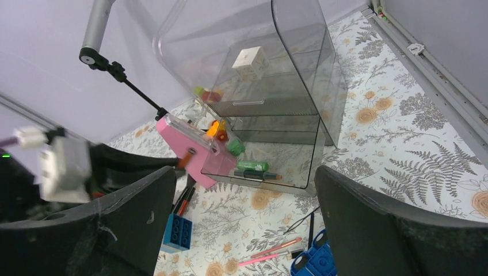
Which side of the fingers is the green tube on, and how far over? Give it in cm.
Left 0.3 cm.
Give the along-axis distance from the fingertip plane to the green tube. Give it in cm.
About 20.9 cm.
